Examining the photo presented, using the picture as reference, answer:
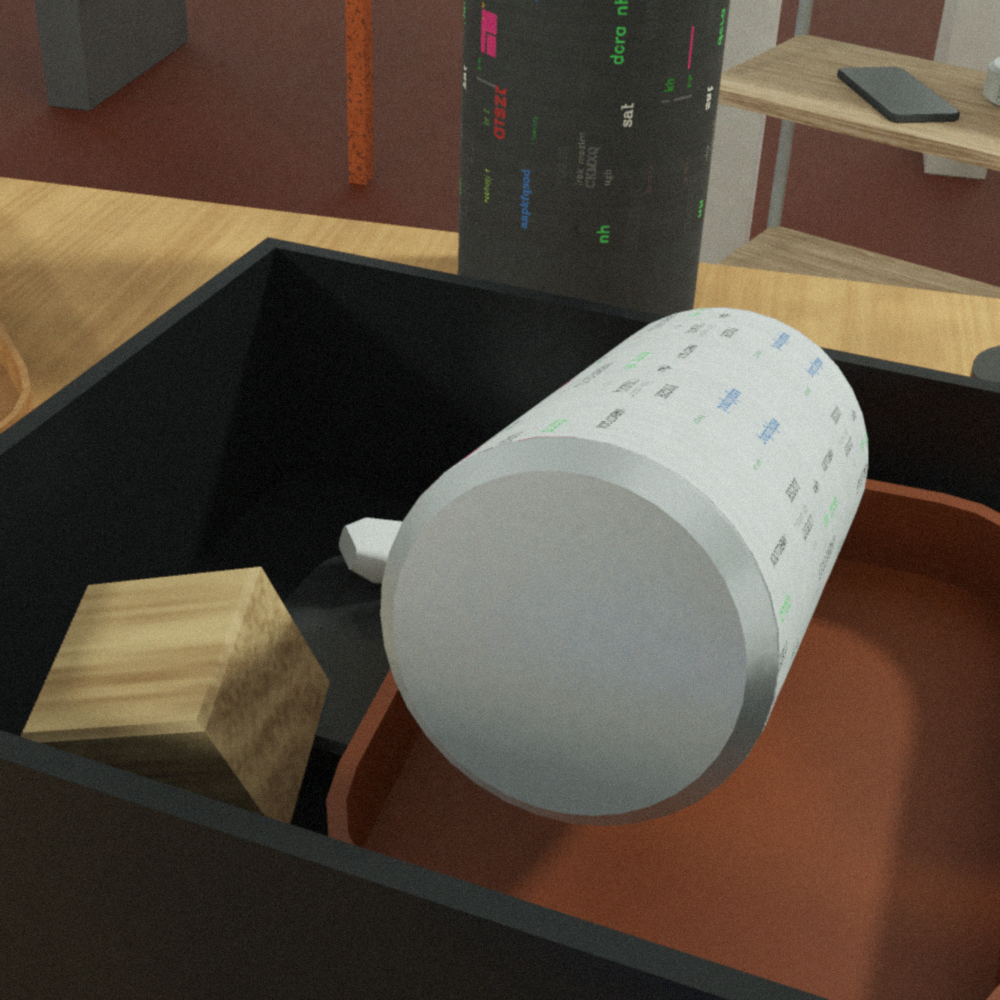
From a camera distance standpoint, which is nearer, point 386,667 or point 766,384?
point 766,384

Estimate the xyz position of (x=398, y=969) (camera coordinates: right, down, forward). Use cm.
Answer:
(-1.5, 7.1, 22.5)

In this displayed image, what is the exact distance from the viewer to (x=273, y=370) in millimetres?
421

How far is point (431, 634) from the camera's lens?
0.787 ft

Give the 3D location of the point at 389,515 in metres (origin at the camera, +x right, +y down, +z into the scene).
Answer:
(-0.032, 0.004, 0.426)

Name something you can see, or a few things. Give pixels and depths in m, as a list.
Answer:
- can [629, 569]: 0.225 m

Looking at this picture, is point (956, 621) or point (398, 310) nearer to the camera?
point (956, 621)

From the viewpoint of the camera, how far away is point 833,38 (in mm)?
4035

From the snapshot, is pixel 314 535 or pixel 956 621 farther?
pixel 314 535

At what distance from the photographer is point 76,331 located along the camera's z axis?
0.522 metres

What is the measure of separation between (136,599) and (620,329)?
0.474ft

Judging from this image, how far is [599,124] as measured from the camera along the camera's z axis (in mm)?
473

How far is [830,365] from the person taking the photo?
319 millimetres

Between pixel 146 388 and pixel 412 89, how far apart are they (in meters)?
3.320

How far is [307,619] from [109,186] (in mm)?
2776

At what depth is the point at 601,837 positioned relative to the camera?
294 mm

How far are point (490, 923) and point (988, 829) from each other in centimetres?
12.7

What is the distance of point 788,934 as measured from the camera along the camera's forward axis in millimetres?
276
